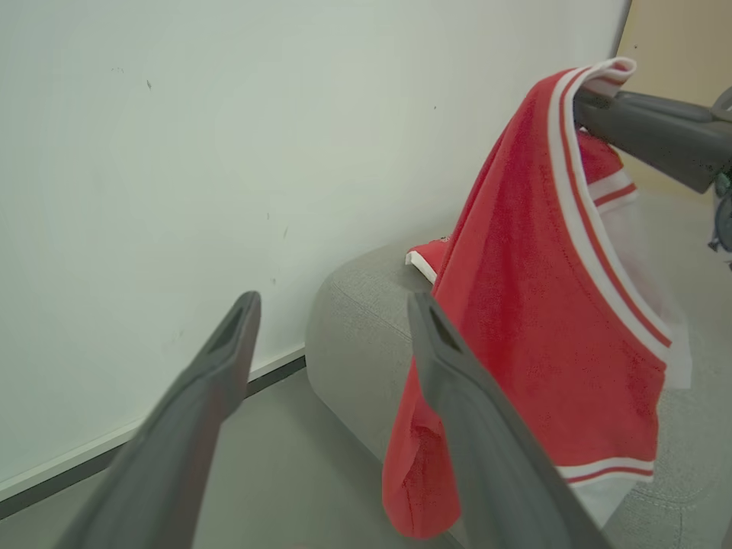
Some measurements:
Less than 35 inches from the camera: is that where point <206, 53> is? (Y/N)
Y.

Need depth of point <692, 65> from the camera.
39.1 inches.

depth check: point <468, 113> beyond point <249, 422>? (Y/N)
Y.

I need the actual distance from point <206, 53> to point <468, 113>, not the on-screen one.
25.8 inches.

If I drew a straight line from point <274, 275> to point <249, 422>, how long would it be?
11.7 inches.

